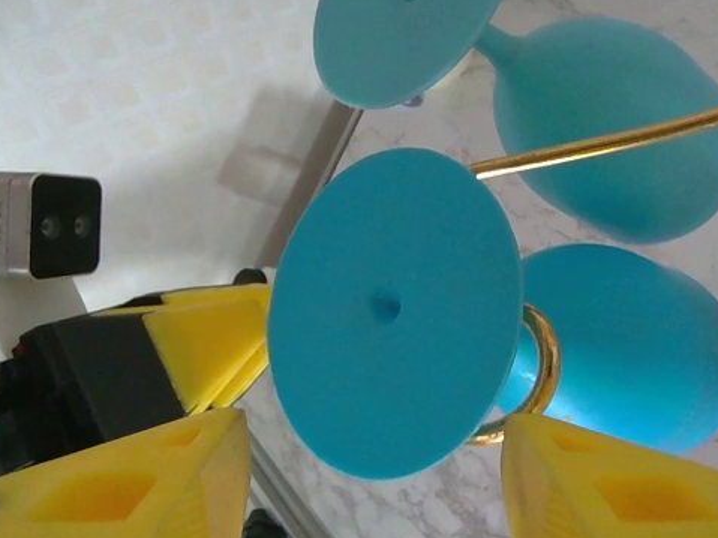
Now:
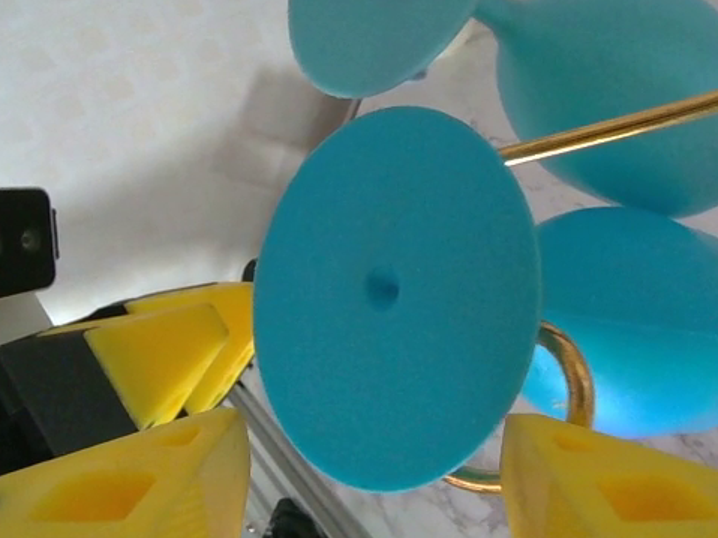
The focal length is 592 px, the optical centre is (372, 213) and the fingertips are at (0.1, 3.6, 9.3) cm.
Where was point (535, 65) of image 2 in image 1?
[529, 95]
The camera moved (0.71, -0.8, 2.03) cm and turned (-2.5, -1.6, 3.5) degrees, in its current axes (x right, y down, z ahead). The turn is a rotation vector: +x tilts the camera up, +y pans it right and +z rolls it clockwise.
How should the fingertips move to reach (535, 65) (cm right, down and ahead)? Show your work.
Match in image 1: (529, 95)
Lens distortion: small
Without the rotation = (529, 95) rotated by (2.5, 1.6, -3.5) degrees = (540, 57)
Parallax in y = 57 − 65 = -8 px, too small to triangulate
Estimated depth ≈ 17.9 cm
Right of the camera = (x − centre x) × depth / focal length = (535 − 372) × 17.9 / 592 = 4.9 cm
Down from the camera = (y − centre y) × depth / focal length = (65 − 213) × 17.9 / 592 = -4.5 cm
Offset = (right, down, depth) − fingertips = (4.9, -4.5, 17.9) − (0.1, 3.6, 9.3) = (4.8, -8.1, 8.6) cm
Between the fingers? no
